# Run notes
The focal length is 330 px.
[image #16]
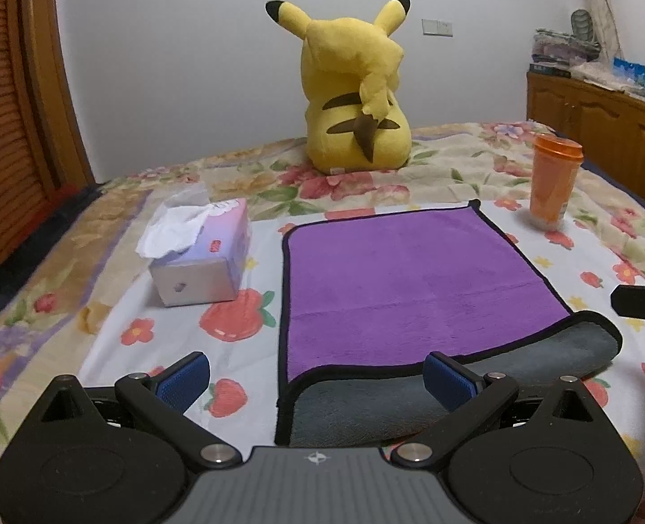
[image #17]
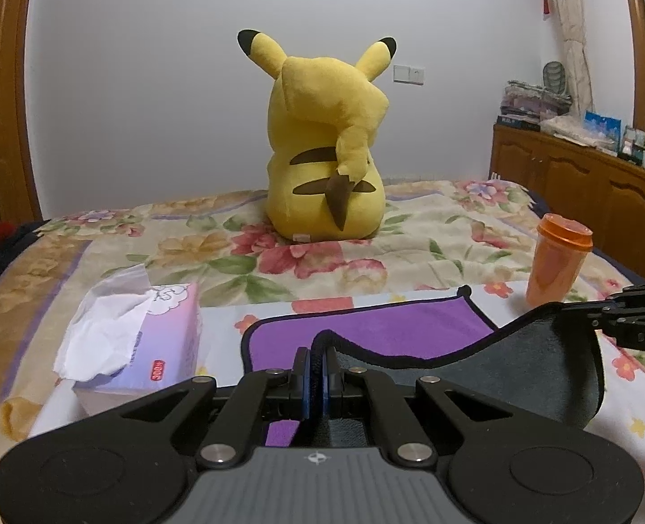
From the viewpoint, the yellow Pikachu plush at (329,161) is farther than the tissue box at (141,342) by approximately 0.338 meters.
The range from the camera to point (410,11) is 1.321 meters.
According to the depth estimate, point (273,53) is 0.604 meters from the camera.
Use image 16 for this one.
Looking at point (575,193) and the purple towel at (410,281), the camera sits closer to the purple towel at (410,281).
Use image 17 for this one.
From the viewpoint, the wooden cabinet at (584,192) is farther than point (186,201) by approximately 0.306 meters.
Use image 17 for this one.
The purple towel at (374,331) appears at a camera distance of 0.362 meters.
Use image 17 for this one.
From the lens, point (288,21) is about 1.255 meters away.
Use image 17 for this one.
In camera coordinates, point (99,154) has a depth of 1.307 meters.
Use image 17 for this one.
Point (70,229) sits 0.604 meters from the camera.
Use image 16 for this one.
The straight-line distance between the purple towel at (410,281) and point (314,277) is 0.105 meters.
